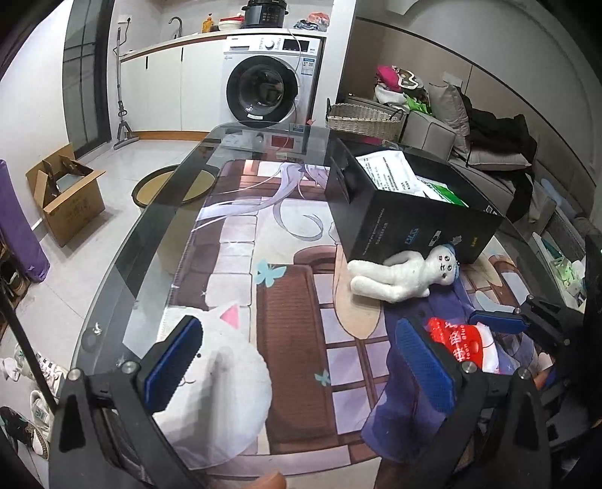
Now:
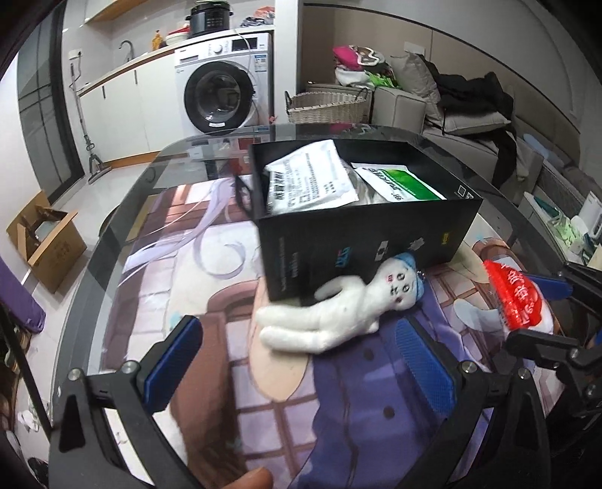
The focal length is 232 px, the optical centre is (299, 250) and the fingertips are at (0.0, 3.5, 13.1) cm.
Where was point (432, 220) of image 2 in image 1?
[469, 224]
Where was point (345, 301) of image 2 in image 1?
[413, 266]
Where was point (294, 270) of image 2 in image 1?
[379, 238]
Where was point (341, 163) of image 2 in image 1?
[411, 170]
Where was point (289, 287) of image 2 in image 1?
[367, 252]
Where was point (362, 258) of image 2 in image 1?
[421, 241]
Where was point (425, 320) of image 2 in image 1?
[456, 298]
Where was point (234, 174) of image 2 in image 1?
[299, 161]
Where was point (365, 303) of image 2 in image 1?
[424, 271]
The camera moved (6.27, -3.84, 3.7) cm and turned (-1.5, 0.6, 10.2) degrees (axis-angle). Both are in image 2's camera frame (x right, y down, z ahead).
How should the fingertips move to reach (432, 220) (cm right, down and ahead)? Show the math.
Match in image 1: (469, 224)
Lens distortion: too large to triangulate
Depth: about 14.4 cm
Right of the camera: about 9.4 cm
Down from the camera: about -2.1 cm
From the fingertips = (right, down, depth) - fingertips = (9.4, -2.1, 14.4) - (0.0, 3.5, 13.1) = (9.4, -5.6, 1.3) cm
Between the fingers? no
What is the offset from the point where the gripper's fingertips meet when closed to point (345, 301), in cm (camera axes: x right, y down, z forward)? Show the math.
Match in image 1: (413, 266)
Lens distortion: too large to triangulate
Depth: about 13.4 cm
Right of the camera = (x - centre x) * depth / focal length = (345 - 299) * 13.4 / 232 = 2.7 cm
Down from the camera = (y - centre y) * depth / focal length = (301 - 250) * 13.4 / 232 = 2.9 cm
From the fingertips = (right, down, depth) - fingertips = (2.7, 2.9, 13.4) - (0.0, 3.5, 13.1) = (2.7, -0.6, 0.3) cm
Between the fingers? maybe
